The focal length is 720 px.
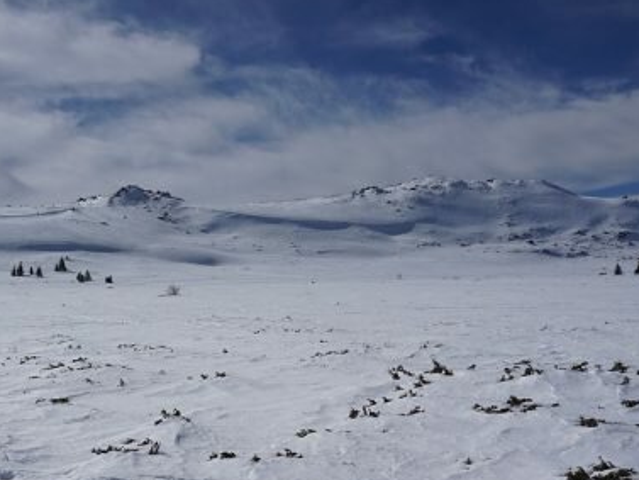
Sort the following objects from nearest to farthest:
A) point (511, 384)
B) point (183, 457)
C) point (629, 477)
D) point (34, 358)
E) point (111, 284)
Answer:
1. point (629, 477)
2. point (183, 457)
3. point (511, 384)
4. point (34, 358)
5. point (111, 284)

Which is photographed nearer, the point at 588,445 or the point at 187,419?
the point at 588,445

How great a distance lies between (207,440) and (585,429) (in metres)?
6.34

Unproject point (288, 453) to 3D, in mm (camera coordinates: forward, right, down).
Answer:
(11547, -498, 3466)

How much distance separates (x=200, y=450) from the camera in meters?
11.9

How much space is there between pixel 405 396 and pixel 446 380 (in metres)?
1.75

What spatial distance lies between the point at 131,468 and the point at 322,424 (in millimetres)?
4006

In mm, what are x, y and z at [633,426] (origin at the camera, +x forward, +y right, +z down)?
(12174, 5118, 3072)

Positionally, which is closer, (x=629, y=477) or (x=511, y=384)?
(x=629, y=477)

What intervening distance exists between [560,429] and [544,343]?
34.3 feet

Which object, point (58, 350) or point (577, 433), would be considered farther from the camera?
point (58, 350)

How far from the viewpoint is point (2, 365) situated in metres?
20.3

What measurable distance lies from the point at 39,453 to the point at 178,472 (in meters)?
2.59

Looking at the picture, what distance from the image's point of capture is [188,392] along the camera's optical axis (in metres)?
16.6

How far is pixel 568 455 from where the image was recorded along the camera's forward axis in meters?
11.1

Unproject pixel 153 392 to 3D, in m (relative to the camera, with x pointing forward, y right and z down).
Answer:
(16.64, -3.92, 3.61)

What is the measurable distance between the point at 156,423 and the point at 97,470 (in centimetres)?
280

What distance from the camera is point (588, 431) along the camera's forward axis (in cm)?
1193

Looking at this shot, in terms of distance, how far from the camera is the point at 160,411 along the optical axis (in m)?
14.8

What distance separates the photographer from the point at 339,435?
1252 cm

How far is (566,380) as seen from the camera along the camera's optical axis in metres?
15.6

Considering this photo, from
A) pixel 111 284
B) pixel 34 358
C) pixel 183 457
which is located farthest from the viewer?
pixel 111 284

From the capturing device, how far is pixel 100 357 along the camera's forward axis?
21854 mm
